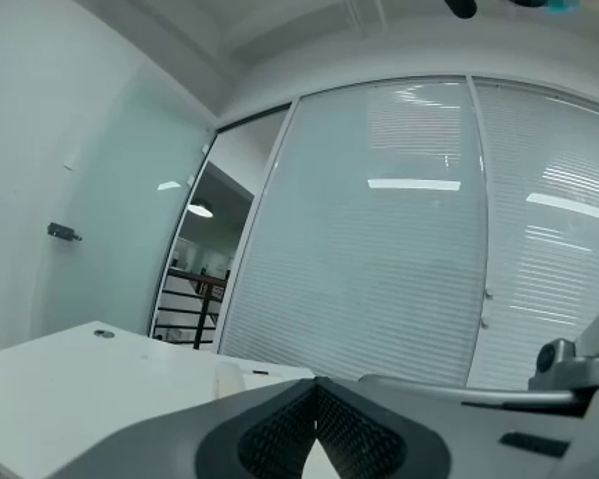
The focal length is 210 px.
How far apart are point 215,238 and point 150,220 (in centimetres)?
246.1

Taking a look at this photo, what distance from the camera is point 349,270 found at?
0.754 m

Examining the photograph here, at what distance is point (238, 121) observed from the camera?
1649mm

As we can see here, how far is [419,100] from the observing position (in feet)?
2.862

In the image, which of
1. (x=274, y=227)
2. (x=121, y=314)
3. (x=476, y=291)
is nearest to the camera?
(x=476, y=291)

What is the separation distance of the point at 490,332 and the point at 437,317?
176mm

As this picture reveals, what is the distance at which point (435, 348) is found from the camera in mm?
516

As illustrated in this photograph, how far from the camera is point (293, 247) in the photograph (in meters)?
0.917

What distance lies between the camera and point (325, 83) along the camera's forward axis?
4.006 feet

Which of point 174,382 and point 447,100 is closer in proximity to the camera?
point 174,382

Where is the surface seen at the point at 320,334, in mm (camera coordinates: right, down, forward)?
(76, 351, 716)

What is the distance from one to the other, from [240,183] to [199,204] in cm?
164.8

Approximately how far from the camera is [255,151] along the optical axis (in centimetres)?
246.3

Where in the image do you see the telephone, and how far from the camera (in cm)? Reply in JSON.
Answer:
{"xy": [228, 381], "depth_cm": 30.8}

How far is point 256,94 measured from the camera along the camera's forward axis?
63.98 inches

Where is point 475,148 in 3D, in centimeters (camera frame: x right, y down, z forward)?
(69.5, -39.1, 66.6)

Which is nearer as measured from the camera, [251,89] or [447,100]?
[447,100]

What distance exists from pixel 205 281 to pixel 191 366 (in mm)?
1828
